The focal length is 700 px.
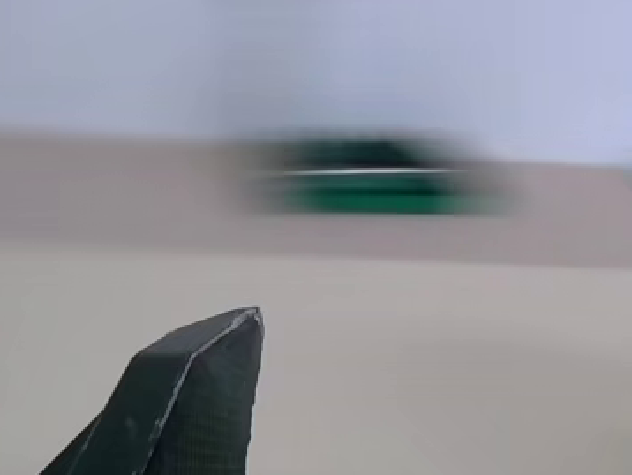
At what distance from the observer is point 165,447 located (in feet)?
0.216

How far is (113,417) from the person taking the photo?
6.8 centimetres

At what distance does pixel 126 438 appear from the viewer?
6.5cm

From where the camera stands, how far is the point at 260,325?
10.4cm

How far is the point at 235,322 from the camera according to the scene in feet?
0.306

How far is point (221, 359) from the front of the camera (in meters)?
0.084

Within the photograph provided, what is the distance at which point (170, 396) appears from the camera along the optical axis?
0.069 metres
